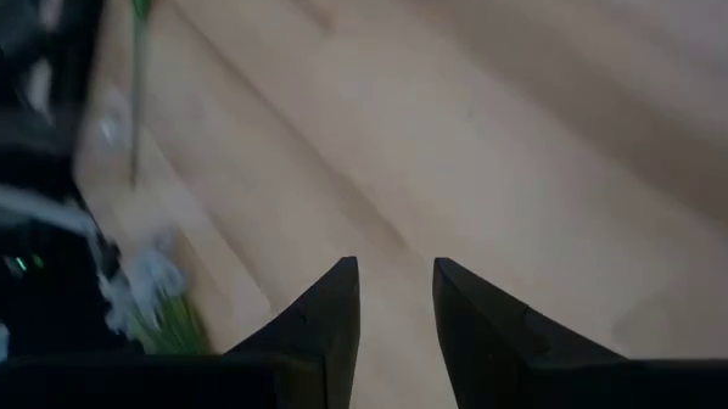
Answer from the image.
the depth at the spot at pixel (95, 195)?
around 53.8 cm

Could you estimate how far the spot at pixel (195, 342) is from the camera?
around 40.0 cm

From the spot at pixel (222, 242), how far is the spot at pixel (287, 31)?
around 20.0 cm

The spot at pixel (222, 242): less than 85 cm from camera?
yes

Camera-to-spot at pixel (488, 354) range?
around 7.1 cm

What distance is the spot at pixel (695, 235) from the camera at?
around 17.1 cm

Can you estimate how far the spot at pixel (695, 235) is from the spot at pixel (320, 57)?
around 23.7 cm

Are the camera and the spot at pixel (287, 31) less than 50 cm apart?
yes

